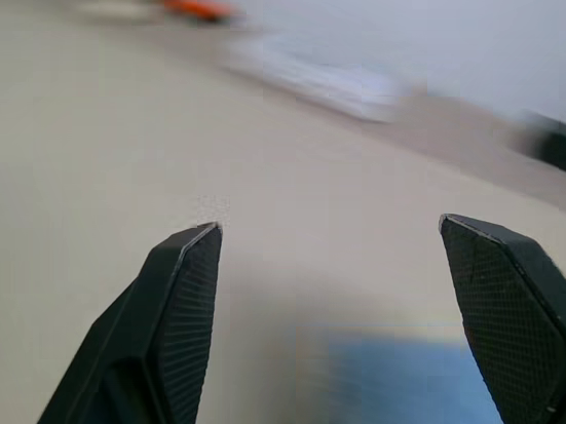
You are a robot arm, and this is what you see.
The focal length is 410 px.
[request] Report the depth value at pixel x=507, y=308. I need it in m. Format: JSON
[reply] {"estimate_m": 0.07}
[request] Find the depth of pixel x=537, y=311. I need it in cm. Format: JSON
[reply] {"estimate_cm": 6}
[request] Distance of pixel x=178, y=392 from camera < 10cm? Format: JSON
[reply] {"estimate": true}
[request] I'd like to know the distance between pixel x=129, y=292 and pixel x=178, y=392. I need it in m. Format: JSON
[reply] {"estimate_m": 0.02}
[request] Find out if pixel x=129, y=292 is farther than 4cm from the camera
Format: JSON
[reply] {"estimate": true}
